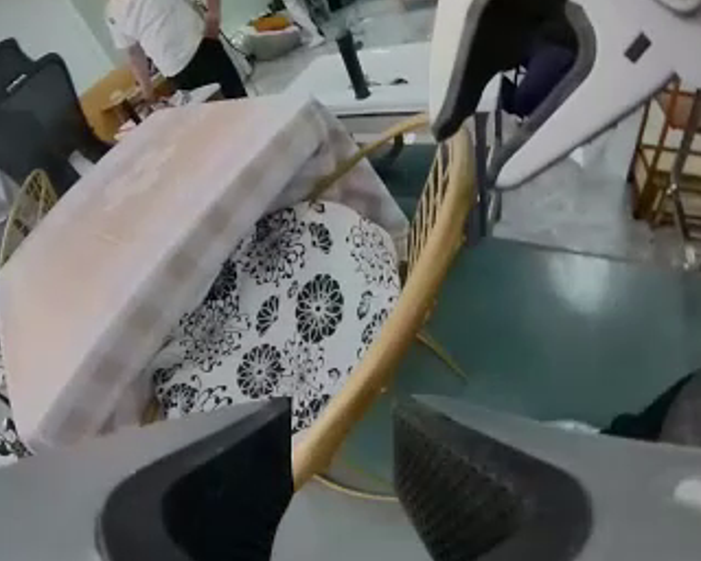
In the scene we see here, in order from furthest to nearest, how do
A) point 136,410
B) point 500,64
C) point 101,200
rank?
1. point 101,200
2. point 136,410
3. point 500,64

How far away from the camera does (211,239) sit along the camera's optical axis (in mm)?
396

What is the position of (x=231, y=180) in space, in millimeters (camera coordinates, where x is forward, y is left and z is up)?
(401, 156, 128)

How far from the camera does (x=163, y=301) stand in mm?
362

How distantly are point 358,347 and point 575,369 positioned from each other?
0.66 meters

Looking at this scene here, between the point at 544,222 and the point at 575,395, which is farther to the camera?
the point at 544,222

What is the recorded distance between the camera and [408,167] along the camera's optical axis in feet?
3.69

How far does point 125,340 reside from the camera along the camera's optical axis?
33.5 cm

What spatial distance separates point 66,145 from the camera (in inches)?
39.26

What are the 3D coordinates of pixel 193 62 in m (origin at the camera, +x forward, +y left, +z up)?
(1.468, 0.865, 1.174)

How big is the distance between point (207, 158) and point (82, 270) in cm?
25.4

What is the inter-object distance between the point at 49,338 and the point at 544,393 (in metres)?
0.97

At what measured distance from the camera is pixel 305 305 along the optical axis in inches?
19.56

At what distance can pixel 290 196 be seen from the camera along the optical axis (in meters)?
0.52

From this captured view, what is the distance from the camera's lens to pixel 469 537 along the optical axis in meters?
0.07

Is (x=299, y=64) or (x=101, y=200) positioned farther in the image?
(x=299, y=64)

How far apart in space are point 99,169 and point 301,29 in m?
4.58

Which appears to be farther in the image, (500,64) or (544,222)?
(544,222)

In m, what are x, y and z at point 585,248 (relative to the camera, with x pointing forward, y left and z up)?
(1.212, -0.984, 0.111)

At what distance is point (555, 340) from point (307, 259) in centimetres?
69.5

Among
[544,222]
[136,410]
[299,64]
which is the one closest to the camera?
[136,410]

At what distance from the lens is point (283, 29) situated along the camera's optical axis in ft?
13.26

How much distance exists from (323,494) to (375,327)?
2.036 ft
